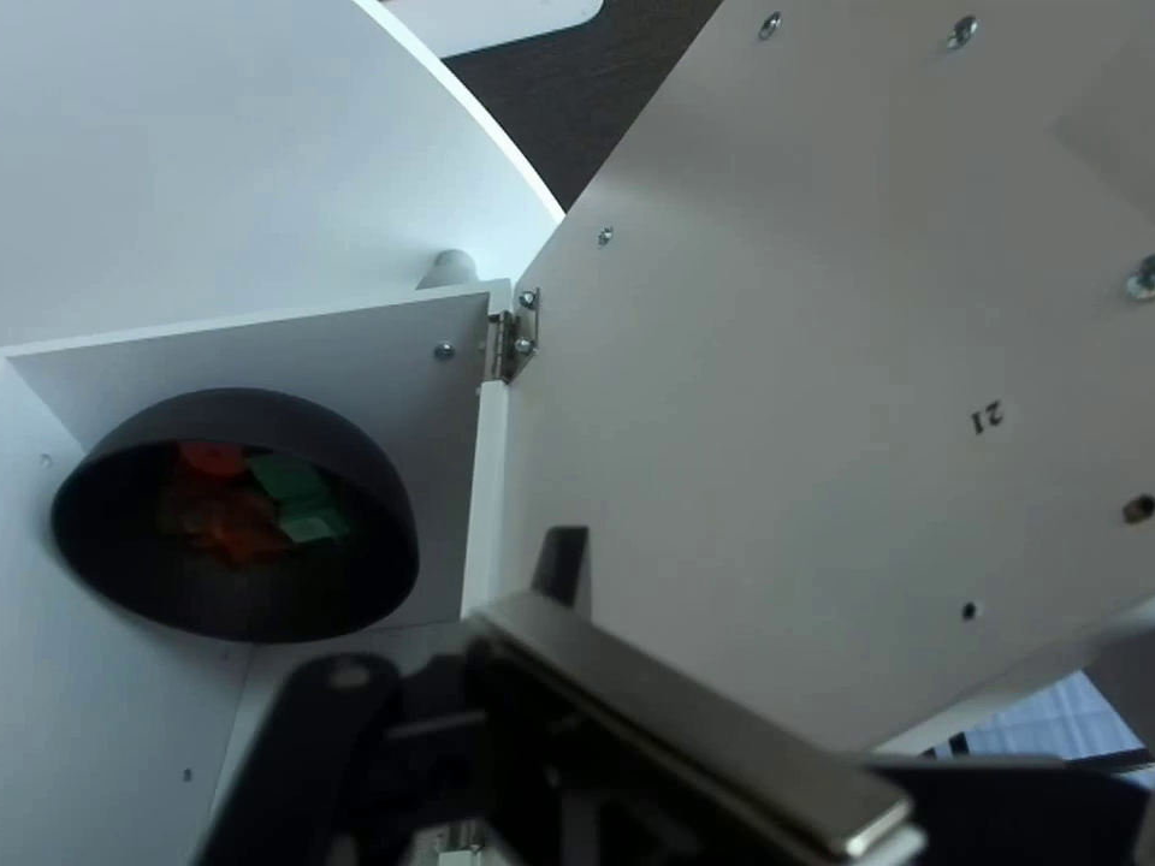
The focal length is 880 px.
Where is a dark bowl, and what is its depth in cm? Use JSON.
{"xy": [238, 577], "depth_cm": 49.8}
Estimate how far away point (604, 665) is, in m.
0.103
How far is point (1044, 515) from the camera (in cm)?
14.9
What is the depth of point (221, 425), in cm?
40.6
